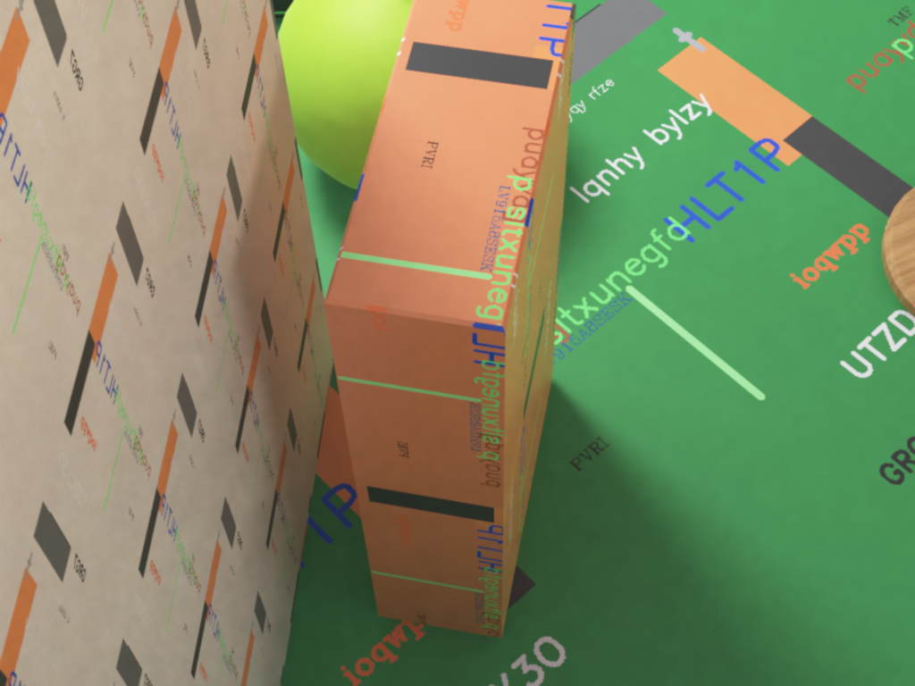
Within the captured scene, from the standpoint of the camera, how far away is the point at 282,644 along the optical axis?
41.8cm

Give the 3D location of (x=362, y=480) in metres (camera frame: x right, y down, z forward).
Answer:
(-0.023, 0.033, 0.356)

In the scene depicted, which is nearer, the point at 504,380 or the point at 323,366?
the point at 504,380

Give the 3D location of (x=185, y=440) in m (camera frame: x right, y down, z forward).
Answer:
(-0.053, 0.019, 0.290)

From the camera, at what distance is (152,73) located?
0.251m

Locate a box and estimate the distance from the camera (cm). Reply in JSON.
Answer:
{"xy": [455, 303], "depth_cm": 29.0}

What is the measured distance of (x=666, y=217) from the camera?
505 mm

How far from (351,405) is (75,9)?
0.438ft

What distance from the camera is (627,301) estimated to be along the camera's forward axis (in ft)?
1.599

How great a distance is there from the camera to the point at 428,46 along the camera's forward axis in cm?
32.6

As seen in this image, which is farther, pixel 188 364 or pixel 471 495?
pixel 471 495

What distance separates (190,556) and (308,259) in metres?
0.134

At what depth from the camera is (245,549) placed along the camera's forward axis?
1.168 ft

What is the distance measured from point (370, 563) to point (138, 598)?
13.9 cm

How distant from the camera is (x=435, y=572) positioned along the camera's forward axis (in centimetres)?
39.4

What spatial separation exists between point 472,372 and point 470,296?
1.9 cm

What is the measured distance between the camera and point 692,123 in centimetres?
52.7

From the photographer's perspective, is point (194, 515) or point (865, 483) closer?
point (194, 515)
